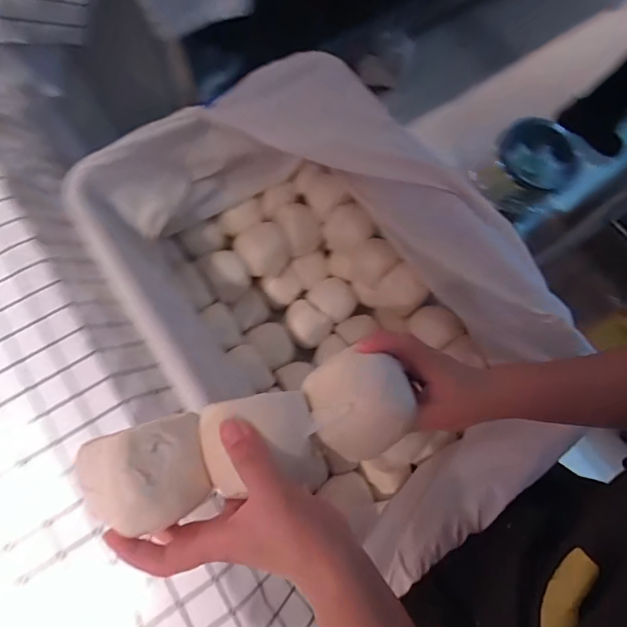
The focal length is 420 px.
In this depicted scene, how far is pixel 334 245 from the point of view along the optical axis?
0.752m

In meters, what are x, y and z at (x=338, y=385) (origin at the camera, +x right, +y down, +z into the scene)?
(0.019, 0.054, 0.313)

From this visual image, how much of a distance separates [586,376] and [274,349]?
48.7 centimetres

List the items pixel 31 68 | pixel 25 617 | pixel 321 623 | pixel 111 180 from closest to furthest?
pixel 321 623 < pixel 25 617 < pixel 111 180 < pixel 31 68

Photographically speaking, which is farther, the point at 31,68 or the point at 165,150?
the point at 31,68

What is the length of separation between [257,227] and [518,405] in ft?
1.605

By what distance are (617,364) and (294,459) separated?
0.303 metres

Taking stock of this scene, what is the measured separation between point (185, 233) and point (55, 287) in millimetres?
228

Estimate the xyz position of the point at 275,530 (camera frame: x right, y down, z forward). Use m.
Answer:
(-0.024, 0.135, 0.260)

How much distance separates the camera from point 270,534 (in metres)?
0.260

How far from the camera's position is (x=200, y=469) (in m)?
0.283

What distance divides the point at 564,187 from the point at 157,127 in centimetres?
137.8

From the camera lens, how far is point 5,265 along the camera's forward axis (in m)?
0.516

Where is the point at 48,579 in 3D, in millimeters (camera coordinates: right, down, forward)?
(-274, 275, 433)

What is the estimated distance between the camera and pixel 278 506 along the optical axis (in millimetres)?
262

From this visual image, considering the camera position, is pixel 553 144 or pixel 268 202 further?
pixel 553 144

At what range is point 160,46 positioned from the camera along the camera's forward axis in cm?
118.4

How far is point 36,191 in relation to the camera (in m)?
0.598

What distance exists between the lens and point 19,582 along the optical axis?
43.0 cm

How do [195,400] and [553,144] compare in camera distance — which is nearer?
[195,400]

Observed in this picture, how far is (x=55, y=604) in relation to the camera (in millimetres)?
428

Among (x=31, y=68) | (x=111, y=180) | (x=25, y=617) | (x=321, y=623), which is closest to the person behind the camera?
(x=321, y=623)

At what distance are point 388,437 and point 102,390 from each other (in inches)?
13.61
